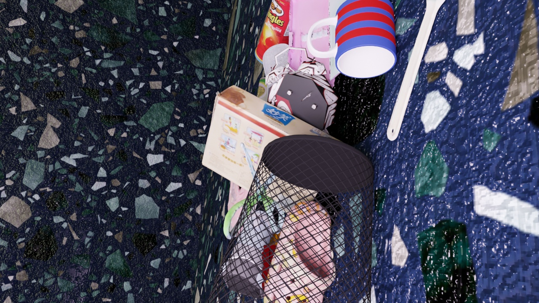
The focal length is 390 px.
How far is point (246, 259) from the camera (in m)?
0.787
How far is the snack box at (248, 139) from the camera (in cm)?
64.5
